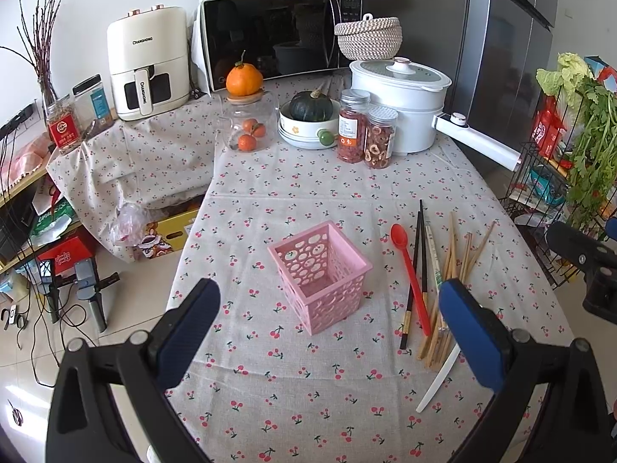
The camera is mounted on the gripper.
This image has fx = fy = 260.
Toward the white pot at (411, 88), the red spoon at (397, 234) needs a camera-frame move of 5 centimeters right, 27 centimeters up and 5 centimeters forward.
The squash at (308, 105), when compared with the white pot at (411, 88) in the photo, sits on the left.
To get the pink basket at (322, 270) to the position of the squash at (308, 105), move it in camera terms 4 centimeters left, 30 centimeters up and 21 centimeters forward.
